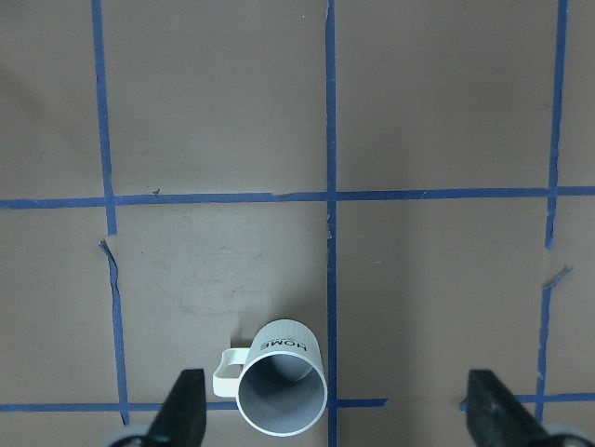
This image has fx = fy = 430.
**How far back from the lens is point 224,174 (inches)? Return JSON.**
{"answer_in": 18.4}

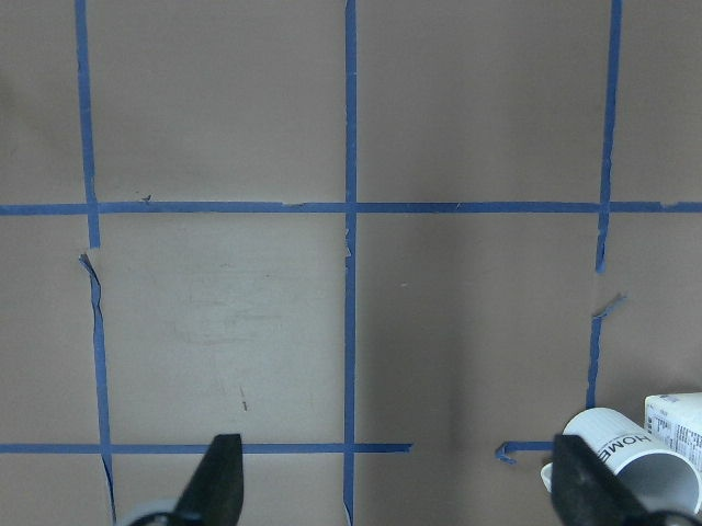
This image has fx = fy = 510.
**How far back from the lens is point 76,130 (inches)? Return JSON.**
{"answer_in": 18.4}

